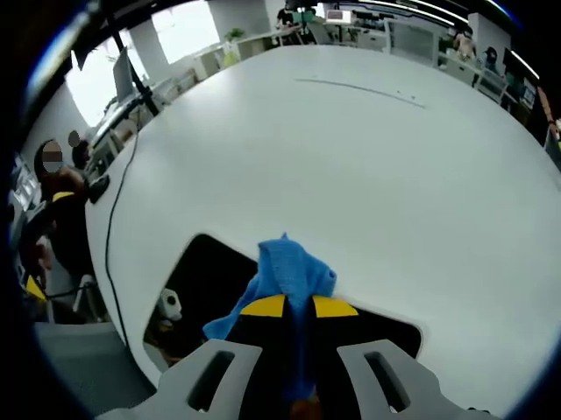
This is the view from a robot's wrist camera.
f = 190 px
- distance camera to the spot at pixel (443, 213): 14.3 cm
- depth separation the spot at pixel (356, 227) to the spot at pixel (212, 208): 3.4 cm
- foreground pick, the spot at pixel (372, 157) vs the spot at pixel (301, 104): the spot at pixel (372, 157)
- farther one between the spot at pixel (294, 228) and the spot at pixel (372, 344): the spot at pixel (294, 228)
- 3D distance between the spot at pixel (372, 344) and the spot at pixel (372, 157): 18.9 cm
